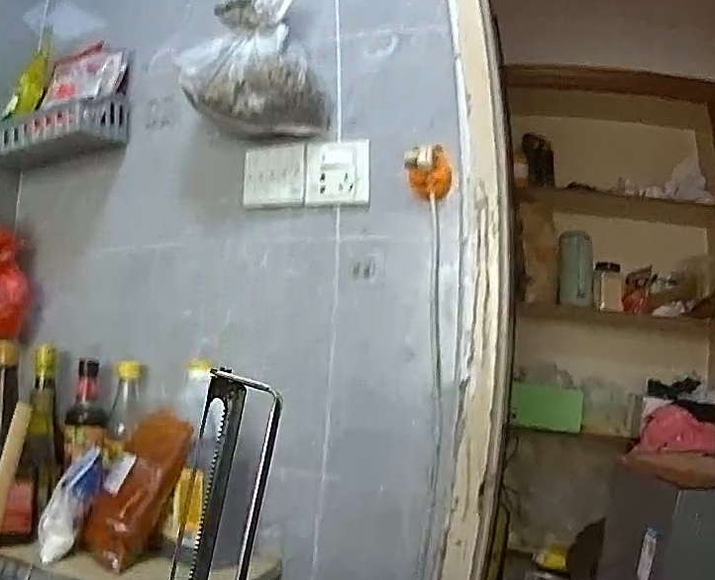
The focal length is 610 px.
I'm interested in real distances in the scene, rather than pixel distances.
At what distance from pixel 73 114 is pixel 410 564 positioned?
0.766 m

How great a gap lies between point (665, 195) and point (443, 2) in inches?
55.28

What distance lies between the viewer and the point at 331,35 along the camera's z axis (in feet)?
2.698

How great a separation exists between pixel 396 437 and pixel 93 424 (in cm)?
42.3

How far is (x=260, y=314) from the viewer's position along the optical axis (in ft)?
2.590

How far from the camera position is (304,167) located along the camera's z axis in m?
0.795

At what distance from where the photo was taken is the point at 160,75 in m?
0.897

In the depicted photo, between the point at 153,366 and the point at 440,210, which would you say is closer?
the point at 440,210

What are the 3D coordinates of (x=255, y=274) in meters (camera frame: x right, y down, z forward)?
(-0.134, -0.021, 0.800)

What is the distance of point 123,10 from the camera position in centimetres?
94.7

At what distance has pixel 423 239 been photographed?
75.0 cm

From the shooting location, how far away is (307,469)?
2.429ft

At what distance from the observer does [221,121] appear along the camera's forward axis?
2.563ft

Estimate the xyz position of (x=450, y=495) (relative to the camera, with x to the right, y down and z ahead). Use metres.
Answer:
(0.117, 0.236, 0.697)

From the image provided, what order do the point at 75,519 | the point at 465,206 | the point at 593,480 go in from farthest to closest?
the point at 593,480
the point at 465,206
the point at 75,519

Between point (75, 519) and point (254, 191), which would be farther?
point (254, 191)

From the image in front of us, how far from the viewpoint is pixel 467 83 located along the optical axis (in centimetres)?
77.2

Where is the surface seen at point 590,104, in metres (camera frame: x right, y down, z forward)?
(0.857, -0.693, 2.015)

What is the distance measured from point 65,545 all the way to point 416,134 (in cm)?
67.4

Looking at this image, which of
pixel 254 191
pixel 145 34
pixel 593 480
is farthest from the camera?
pixel 593 480

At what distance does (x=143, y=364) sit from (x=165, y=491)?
0.226 meters

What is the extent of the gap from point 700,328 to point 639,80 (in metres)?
0.831

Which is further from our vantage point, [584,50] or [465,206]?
[584,50]
